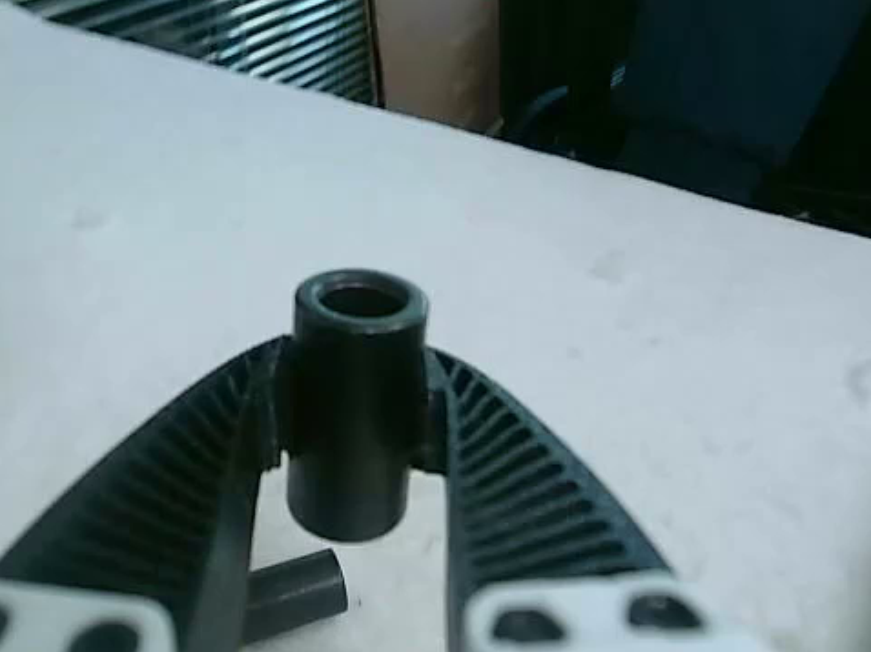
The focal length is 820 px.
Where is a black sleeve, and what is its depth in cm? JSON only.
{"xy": [361, 423], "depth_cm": 11.8}
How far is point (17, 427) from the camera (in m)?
0.297
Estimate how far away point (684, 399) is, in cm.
31.4
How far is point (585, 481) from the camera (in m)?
0.097
